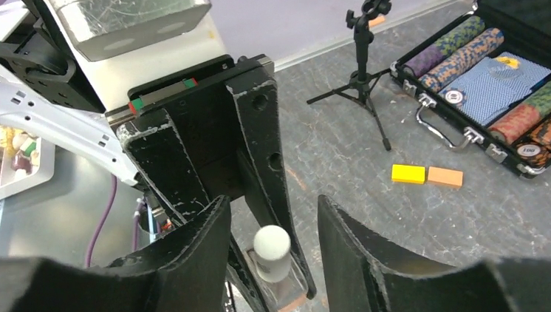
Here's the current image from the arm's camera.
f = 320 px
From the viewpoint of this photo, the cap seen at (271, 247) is 13cm away.
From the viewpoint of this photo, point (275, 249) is 13cm away.
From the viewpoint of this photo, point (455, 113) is 53cm away.
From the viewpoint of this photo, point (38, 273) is 3cm away.
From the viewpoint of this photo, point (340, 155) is 58cm away.
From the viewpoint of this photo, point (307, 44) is 79cm away.
